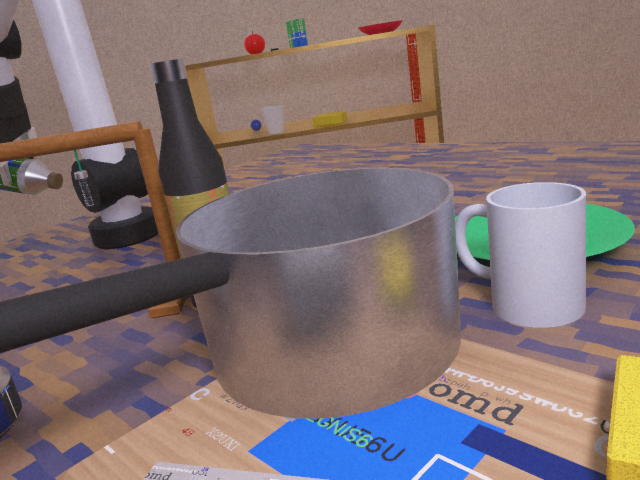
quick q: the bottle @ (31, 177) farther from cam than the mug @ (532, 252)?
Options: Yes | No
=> Yes
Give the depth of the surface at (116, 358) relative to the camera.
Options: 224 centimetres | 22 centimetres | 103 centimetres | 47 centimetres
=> 47 centimetres
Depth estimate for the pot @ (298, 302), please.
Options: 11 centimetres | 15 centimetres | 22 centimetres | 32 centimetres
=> 32 centimetres
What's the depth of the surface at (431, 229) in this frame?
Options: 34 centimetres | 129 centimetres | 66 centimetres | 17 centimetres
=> 34 centimetres
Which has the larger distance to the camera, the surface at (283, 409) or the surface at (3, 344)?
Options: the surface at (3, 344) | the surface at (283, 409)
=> the surface at (283, 409)
